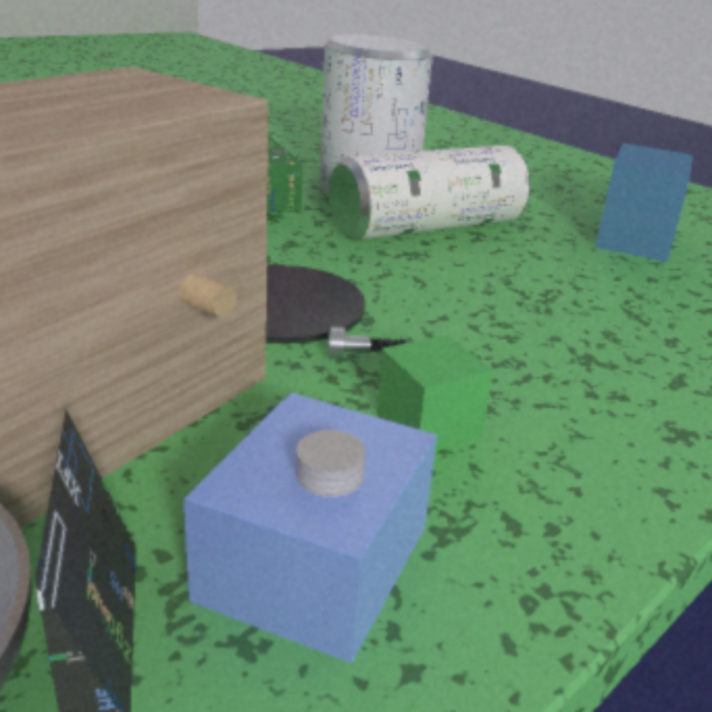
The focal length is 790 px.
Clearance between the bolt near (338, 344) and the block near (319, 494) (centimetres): 8.9
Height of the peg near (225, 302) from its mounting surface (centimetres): 1.7
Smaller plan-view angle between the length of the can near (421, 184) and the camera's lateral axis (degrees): 28
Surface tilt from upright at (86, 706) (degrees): 0
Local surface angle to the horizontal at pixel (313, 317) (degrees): 0
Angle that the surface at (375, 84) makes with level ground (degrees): 90
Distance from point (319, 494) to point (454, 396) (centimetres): 9.7
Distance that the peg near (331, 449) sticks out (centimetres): 0.9
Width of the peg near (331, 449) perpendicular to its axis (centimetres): 2.0
